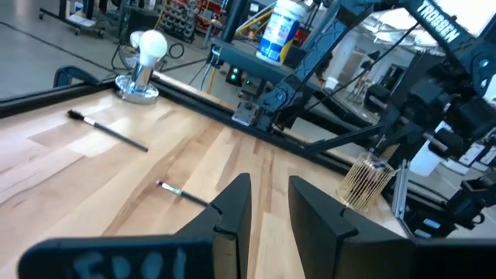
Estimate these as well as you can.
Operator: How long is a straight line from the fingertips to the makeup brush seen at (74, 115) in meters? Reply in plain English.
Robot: Distance is 0.443 m.
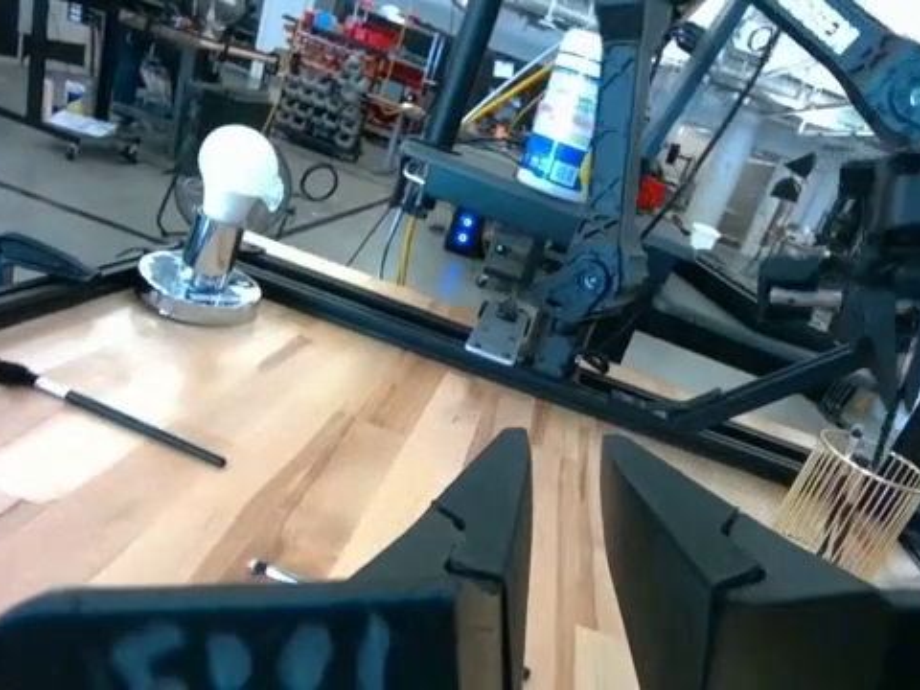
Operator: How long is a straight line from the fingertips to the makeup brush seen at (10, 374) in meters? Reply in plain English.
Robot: Distance is 0.395 m.
